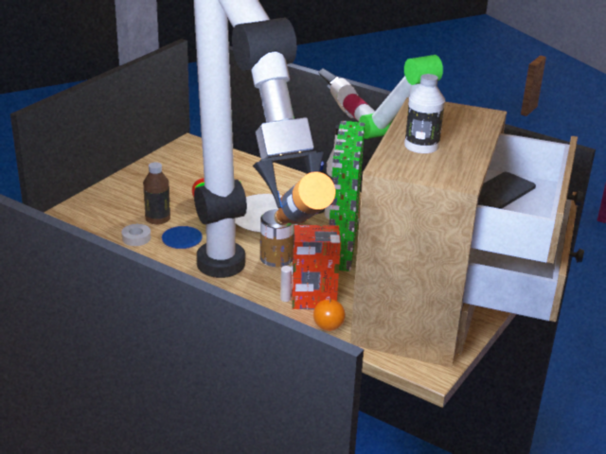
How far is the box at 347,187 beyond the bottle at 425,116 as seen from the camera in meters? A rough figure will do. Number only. 0.3
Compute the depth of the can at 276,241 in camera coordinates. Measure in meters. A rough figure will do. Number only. 2.0
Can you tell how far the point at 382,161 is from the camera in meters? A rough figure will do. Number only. 1.7
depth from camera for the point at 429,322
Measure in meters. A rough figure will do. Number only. 1.8
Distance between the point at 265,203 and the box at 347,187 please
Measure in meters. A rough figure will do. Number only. 0.4
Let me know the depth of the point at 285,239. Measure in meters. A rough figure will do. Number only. 2.0
